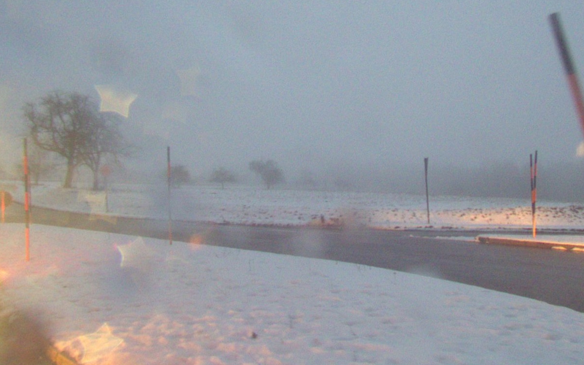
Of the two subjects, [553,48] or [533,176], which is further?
[533,176]

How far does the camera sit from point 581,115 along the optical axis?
7.57ft

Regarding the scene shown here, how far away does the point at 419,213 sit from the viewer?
2301 cm

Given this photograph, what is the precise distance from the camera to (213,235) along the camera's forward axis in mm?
16245

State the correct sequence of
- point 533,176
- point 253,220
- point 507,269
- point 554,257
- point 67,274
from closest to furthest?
1. point 67,274
2. point 507,269
3. point 554,257
4. point 533,176
5. point 253,220

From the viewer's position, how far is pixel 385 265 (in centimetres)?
908

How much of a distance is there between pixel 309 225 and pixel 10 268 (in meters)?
12.7

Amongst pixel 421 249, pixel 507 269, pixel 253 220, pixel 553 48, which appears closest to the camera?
pixel 553 48

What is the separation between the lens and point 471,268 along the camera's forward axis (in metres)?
8.74

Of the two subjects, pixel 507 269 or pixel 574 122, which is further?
pixel 507 269

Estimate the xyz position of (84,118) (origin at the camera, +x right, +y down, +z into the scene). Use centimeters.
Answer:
(-1823, -552, 4517)

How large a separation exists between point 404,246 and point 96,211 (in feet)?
88.5

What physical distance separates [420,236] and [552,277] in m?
8.22

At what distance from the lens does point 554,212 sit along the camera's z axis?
932 inches

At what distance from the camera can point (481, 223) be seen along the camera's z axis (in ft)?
72.0

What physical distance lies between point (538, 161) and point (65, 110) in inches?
1821

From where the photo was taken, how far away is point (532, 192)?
12729 millimetres

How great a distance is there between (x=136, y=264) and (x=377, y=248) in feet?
18.8

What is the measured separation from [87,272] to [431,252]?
6977 mm

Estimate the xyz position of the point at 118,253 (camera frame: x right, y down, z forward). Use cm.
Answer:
(-338, 136, 993)

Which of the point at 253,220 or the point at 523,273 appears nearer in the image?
the point at 523,273

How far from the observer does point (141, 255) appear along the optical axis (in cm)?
962

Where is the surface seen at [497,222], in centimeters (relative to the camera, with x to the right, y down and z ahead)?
(970, 183, 2203)
